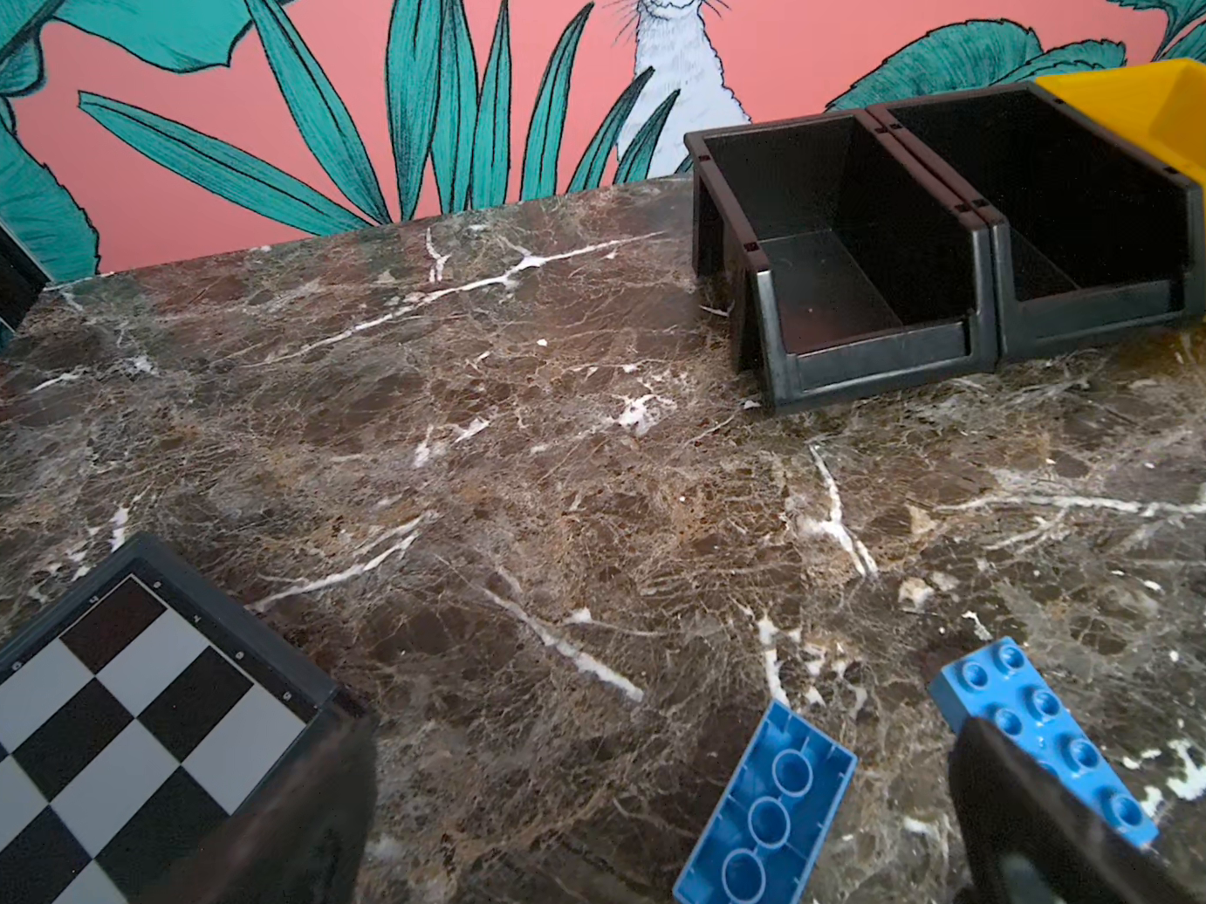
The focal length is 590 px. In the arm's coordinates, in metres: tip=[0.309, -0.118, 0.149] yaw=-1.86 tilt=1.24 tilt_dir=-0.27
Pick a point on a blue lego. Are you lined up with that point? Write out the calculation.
Blue lego: at (745, 874)
Going straight down, the gripper lands at: (668, 897)
Offset right in the picture ≈ 0.024 m
Offset up in the picture ≈ 0.003 m
Picture right, in the arm's axes = (cos(yaw), sin(yaw)) = (cos(-1.86), sin(-1.86)) = (-0.285, -0.958)
Picture up, in the arm's axes = (-sin(yaw), cos(yaw)) = (0.958, -0.285)
Move = offset right · picture right + offset up · picture up = 0.024 · (-0.285, -0.958) + 0.003 · (0.958, -0.285) = (-0.004, -0.024) m
Target = tip + move = (0.309, -0.118) + (-0.004, -0.024) = (0.305, -0.142) m
Length of the move = √((-0.004)² + (-0.024)²) = 0.024 m
Lined up (within 0.02 m)? 0.024 ≥ 0.02, so no
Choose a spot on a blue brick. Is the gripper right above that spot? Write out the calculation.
Blue brick: at (990, 685)
Going straight down, the gripper lands at: (668, 897)
Offset right in the picture ≈ 0.117 m
Offset up in the picture ≈ 0.053 m
Picture right, in the arm's axes = (cos(yaw), sin(yaw)) = (cos(-1.86), sin(-1.86)) = (-0.285, -0.958)
Picture up, in the arm's axes = (-sin(yaw), cos(yaw)) = (0.958, -0.285)
Move = offset right · picture right + offset up · picture up = 0.117 · (-0.285, -0.958) + 0.053 · (0.958, -0.285) = (0.017, -0.127) m
Target = tip + move = (0.309, -0.118) + (0.017, -0.127) = (0.326, -0.245) m
Length of the move = √(0.017² + (-0.127)²) = 0.128 m
Lined up (within 0.02 m)? 0.128 ≥ 0.02, so no
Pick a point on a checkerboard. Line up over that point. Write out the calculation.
Checkerboard: at (111, 750)
Going straight down, the gripper lands at: (668, 897)
Offset right in the picture ≈ -0.182 m
Offset up in the picture ≈ 0.033 m
Picture right, in the arm's axes = (cos(yaw), sin(yaw)) = (cos(-1.86), sin(-1.86)) = (-0.285, -0.958)
Picture up, in the arm's axes = (-sin(yaw), cos(yaw)) = (0.958, -0.285)
Move = offset right · picture right + offset up · picture up = -0.182 · (-0.285, -0.958) + 0.033 · (0.958, -0.285) = (0.083, 0.165) m
Target = tip + move = (0.309, -0.118) + (0.083, 0.165) = (0.392, 0.047) m
Length of the move = √(0.083² + 0.165²) = 0.185 m
Lined up to begin with (within 0.02 m)? 0.185 ≥ 0.02, so no
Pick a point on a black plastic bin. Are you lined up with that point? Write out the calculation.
Black plastic bin: at (844, 245)
Going straight down, the gripper lands at: (668, 897)
Offset right in the picture ≈ 0.131 m
Offset up in the picture ≈ 0.338 m
Picture right, in the arm's axes = (cos(yaw), sin(yaw)) = (cos(-1.86), sin(-1.86)) = (-0.285, -0.958)
Picture up, in the arm's axes = (-sin(yaw), cos(yaw)) = (0.958, -0.285)
Move = offset right · picture right + offset up · picture up = 0.131 · (-0.285, -0.958) + 0.338 · (0.958, -0.285) = (0.286, -0.222) m
Target = tip + move = (0.309, -0.118) + (0.286, -0.222) = (0.595, -0.340) m
Length of the move = √(0.286² + (-0.222)²) = 0.362 m
Lined up (within 0.02 m)? 0.362 ≥ 0.02, so no
